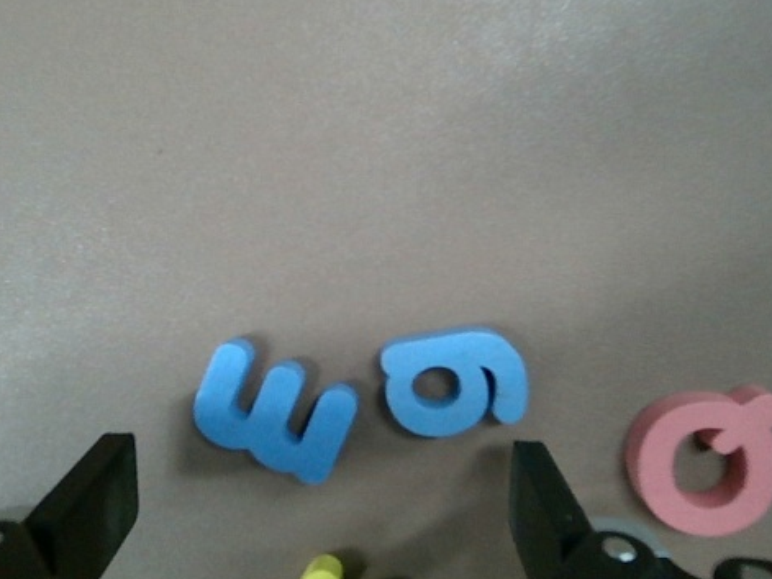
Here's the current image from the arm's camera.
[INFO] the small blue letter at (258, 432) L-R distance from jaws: 15 millimetres to the left.
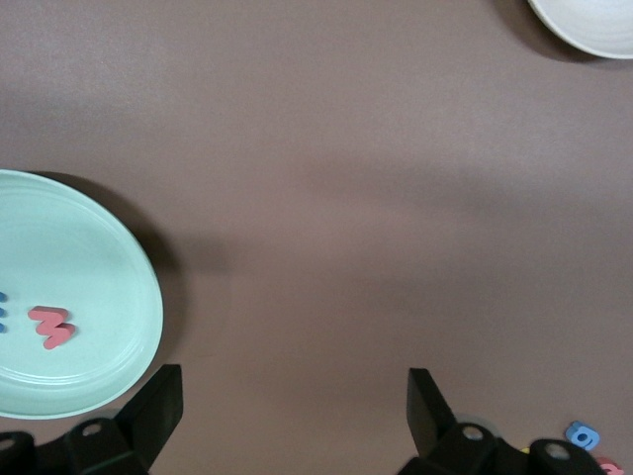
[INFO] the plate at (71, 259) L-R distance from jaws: 182 millimetres to the left.
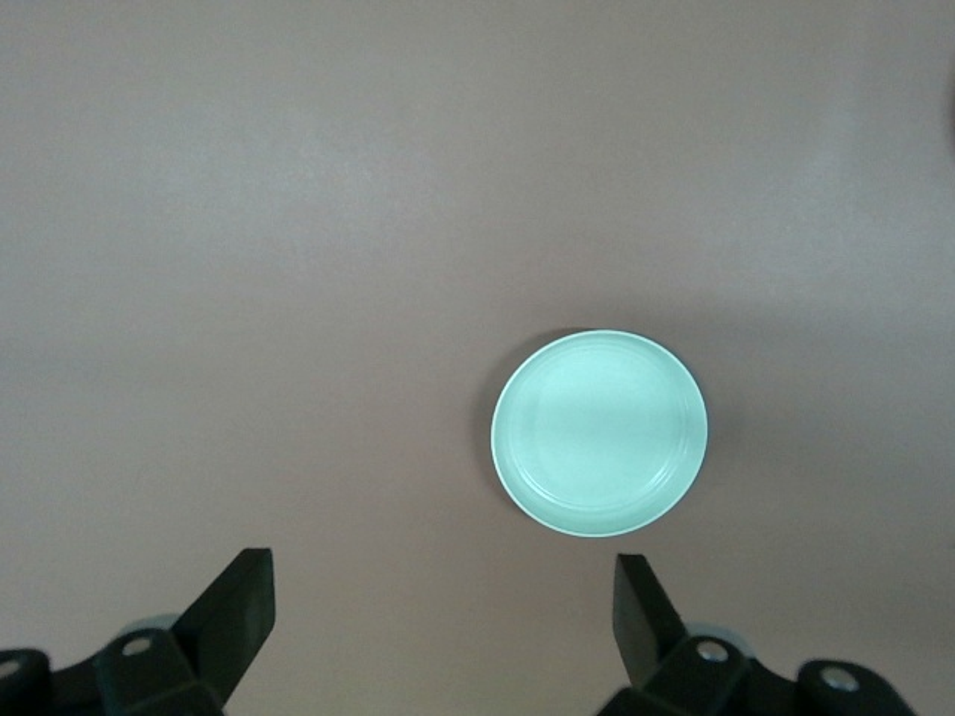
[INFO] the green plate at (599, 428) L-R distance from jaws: 122 millimetres to the right.
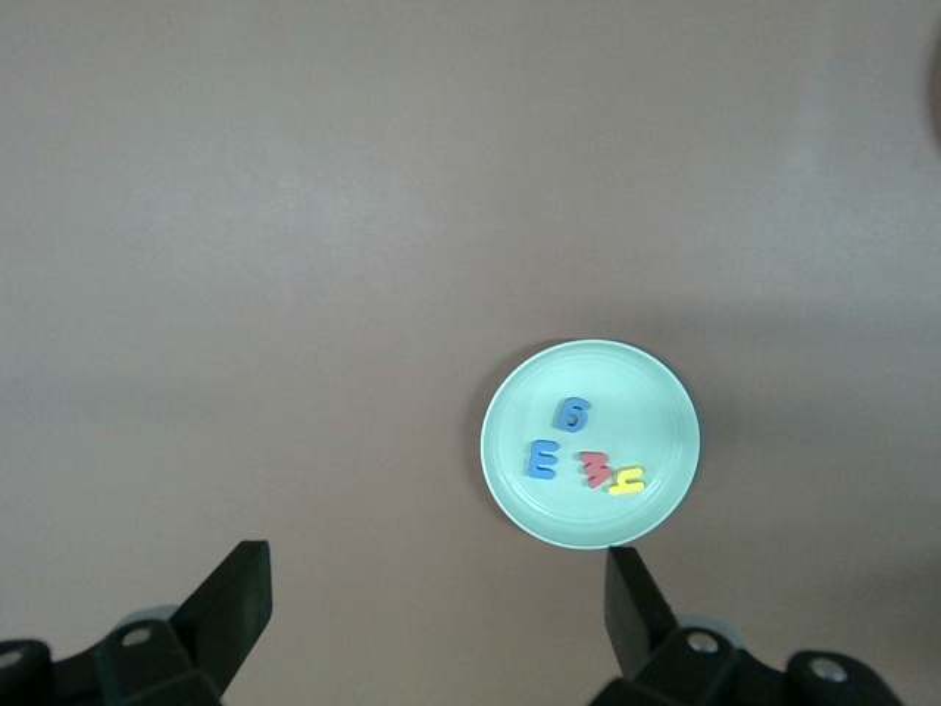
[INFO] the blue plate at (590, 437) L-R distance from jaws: 119 millimetres to the right.
